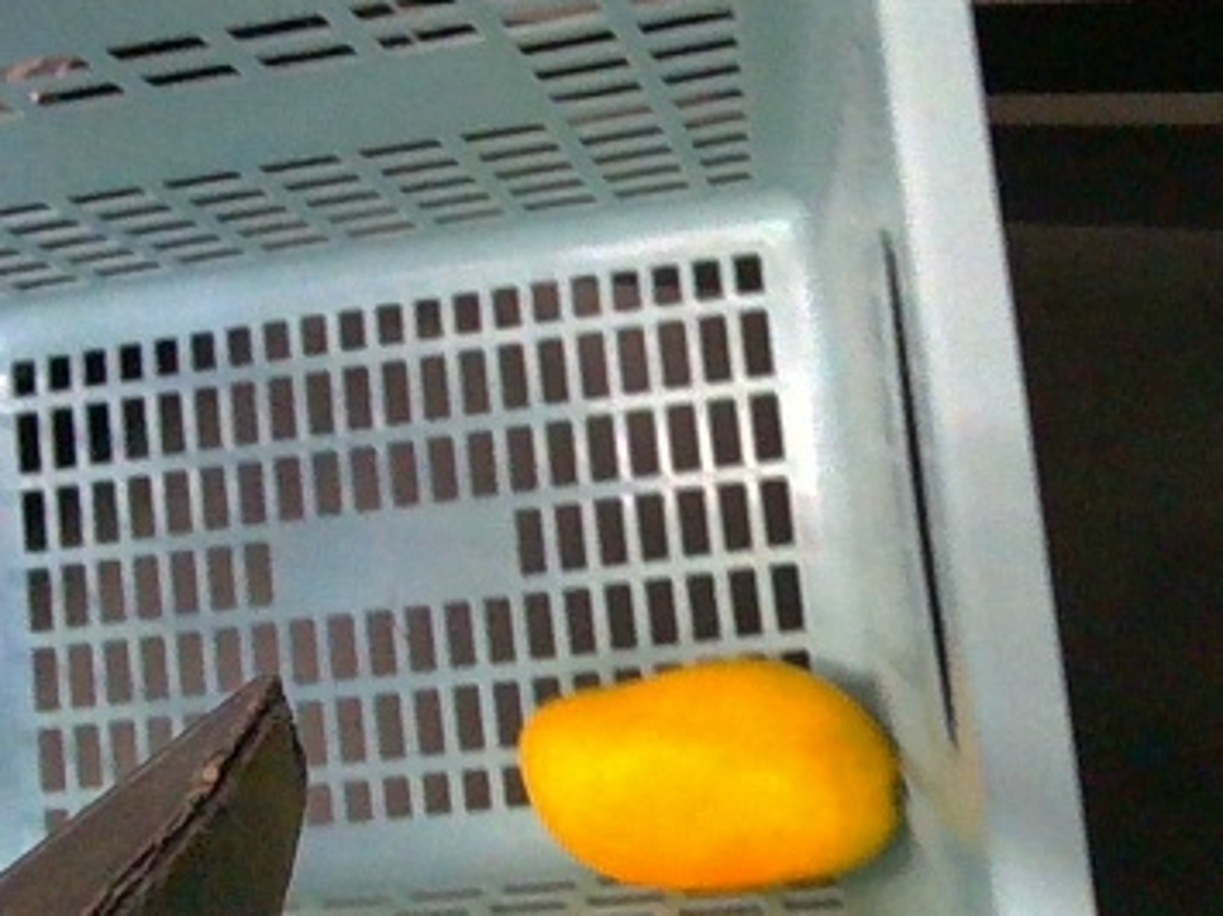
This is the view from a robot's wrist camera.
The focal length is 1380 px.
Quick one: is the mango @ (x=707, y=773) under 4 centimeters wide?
nope
